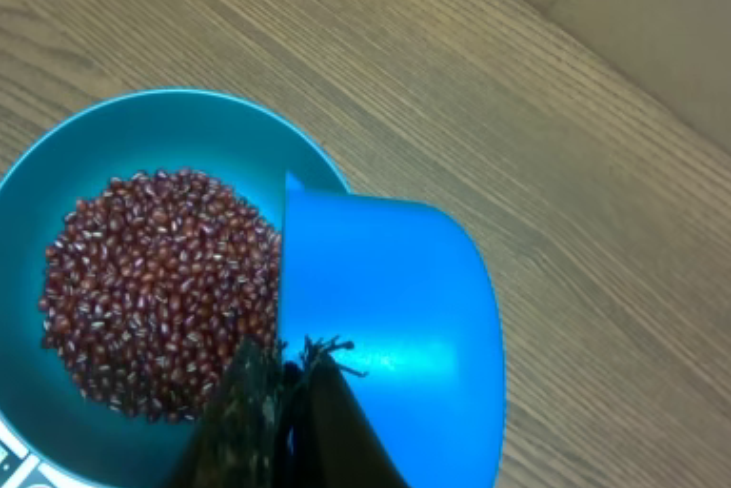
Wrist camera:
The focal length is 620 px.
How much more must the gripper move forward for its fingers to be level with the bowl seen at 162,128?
0.21 meters
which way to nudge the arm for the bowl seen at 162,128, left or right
left
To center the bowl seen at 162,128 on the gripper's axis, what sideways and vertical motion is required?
0.07 meters left, 0.04 meters down
